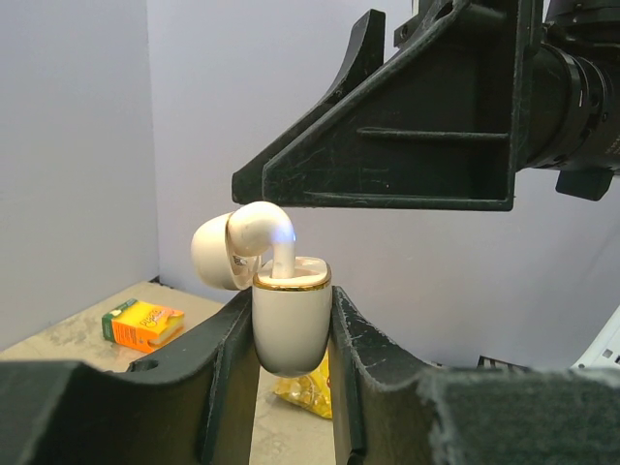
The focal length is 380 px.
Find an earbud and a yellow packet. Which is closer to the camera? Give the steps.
Earbud: at (292, 288), depth ≈ 10.1 cm
Yellow packet: at (308, 391), depth ≈ 54.8 cm
Compare the depths: 10.1 < 54.8
Closer to the camera: earbud
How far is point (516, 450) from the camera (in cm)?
2.9
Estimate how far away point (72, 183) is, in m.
0.659
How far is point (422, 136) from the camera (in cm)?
12.5
